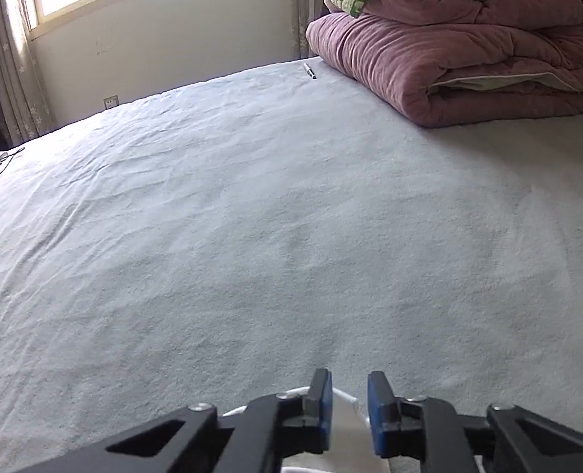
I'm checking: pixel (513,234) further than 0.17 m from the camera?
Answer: yes
